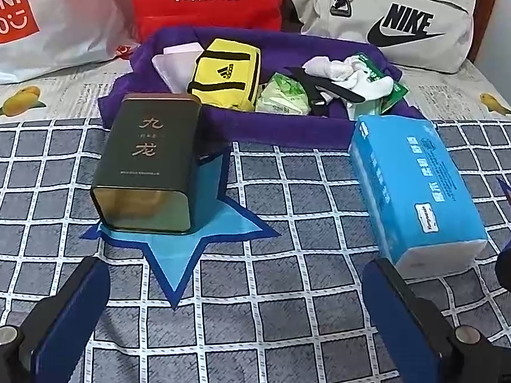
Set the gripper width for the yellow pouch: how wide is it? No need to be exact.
roughly 75 mm
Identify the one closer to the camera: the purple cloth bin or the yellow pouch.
Closer: the yellow pouch
